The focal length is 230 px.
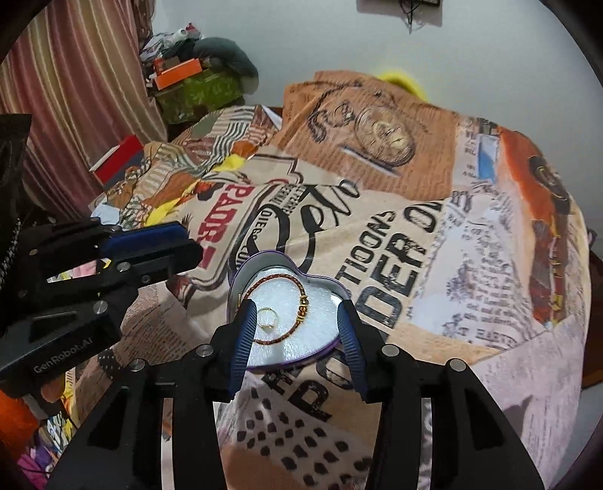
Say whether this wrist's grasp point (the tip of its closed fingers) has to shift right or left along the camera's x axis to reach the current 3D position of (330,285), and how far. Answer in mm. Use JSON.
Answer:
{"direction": "right", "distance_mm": 28}

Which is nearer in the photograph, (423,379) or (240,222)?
(423,379)

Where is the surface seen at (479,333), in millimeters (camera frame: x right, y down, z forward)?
(158, 72, 141)

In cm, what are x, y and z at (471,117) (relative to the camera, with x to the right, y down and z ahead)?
(50.1, -37.2, 43.2)

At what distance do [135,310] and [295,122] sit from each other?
408 millimetres

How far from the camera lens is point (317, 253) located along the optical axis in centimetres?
22.7

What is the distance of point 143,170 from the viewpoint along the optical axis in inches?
27.43

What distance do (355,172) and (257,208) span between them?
0.659 feet

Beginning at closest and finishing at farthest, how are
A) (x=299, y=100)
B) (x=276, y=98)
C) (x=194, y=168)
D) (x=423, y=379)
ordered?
(x=423, y=379) → (x=299, y=100) → (x=194, y=168) → (x=276, y=98)

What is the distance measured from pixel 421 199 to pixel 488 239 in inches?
6.02

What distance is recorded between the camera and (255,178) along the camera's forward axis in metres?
0.394

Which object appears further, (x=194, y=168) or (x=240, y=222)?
(x=194, y=168)

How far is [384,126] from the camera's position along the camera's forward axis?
0.388 metres

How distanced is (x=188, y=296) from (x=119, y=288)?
13.2 centimetres

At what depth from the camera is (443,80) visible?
0.733 meters

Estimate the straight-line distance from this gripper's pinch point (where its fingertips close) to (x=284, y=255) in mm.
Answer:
76

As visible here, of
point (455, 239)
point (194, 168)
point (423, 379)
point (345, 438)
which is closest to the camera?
point (423, 379)

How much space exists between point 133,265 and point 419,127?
54.9 cm

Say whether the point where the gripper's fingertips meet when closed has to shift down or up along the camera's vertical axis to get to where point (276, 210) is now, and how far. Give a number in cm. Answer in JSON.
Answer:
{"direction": "up", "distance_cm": 7.9}

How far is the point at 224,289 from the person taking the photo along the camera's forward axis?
0.223 m

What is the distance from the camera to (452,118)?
0.439m

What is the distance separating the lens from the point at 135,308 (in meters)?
0.220

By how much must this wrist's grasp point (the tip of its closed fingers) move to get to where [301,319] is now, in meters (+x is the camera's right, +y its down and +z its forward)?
(0.005, 0.018, 0.046)

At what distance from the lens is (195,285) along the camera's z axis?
218 millimetres

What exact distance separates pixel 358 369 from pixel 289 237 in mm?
174

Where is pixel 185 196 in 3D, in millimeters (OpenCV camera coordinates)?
(-161, -79, 313)

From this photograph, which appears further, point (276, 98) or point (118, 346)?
point (276, 98)
